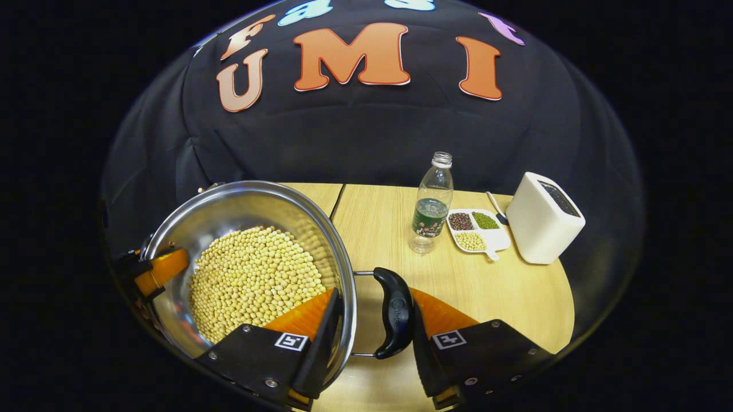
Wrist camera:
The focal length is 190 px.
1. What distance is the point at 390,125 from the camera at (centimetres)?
about 44.9 centimetres
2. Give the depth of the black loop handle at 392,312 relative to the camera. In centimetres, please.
about 10.8 centimetres
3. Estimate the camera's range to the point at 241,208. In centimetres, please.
about 20.2 centimetres
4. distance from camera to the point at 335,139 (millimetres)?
about 497 millimetres
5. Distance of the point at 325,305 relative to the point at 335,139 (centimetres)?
about 51.6 centimetres
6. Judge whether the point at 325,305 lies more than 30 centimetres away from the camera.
no
